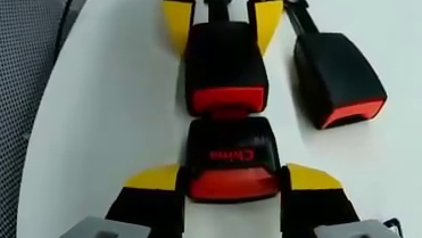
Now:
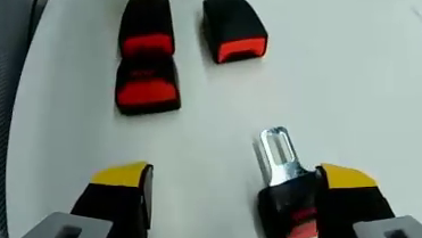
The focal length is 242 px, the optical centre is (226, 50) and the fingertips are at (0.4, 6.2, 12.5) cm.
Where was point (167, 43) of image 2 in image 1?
[258, 99]
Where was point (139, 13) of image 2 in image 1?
[214, 47]
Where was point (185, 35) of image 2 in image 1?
[273, 82]
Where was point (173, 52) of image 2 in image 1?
[264, 109]
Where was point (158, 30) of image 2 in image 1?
[246, 82]
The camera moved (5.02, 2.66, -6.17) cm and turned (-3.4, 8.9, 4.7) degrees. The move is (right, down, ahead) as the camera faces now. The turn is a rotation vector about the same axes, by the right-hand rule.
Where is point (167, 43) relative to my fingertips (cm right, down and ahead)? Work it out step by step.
Match in image 1: (258, 99)
Lens distortion: small
Without the rotation = (258, 99) rotated by (3.4, -8.9, -4.7) degrees = (223, 83)
Shift in x = 223 - 167 = 56 px
Pixels from centre = 223 - 226 = -3 px
Depth = (focal length · move right - pixels from centre · move ahead) / shift = (242 · 5.02 - (-3) · (-6.17)) / 56 = (1214.84 - 18.51) / 56 = 1196.33 / 56 = 21.4 cm
Right of the camera = (x - centre x) · depth / focal length = (167 - 226) · 21.4 / 242 = -5.2 cm
Down from the camera = (y - centre y) · depth / focal length = (43 - 50) · 21.4 / 242 = -0.6 cm
From the fingertips = (right, down, depth) - fingertips = (-5.2, -0.6, 21.4) - (0.4, 6.2, 12.5) = (-5.6, -6.8, 8.9) cm
Would the fingertips close on that exact spot? no
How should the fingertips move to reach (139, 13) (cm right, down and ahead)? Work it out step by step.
Match in image 1: (214, 47)
Lens distortion: too large to triangulate
Depth ≈ 21.7 cm
Right of the camera ≈ -8.2 cm
Down from the camera ≈ -3.6 cm
From the fingertips = (right, down, depth) - fingertips = (-8.2, -3.6, 21.7) - (0.4, 6.2, 12.5) = (-8.6, -9.8, 9.2) cm
Would the fingertips close on that exact spot? no
